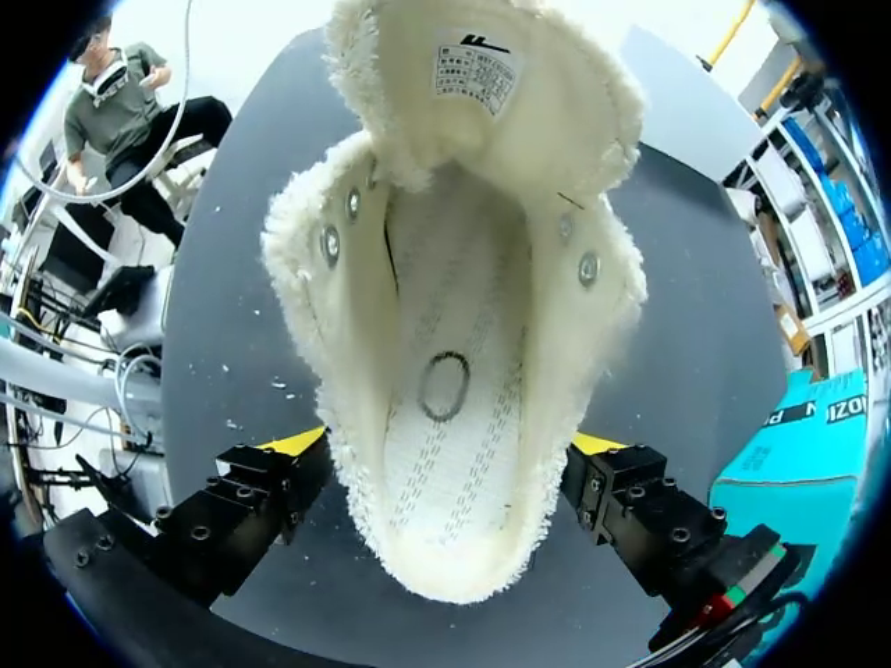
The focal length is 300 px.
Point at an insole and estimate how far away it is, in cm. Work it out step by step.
Location: (460, 240)
Edges: (401, 359), (521, 360)
Size in pixels = √((521 − 401)² + (360 − 359)²) = 120 px
True size ≈ 5.7 cm
Depth = focal length × true size / size in pixels = 300 × 5.7 / 120 = 14.2 cm
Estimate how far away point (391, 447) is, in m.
0.122
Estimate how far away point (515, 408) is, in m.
0.132
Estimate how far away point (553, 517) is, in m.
0.129
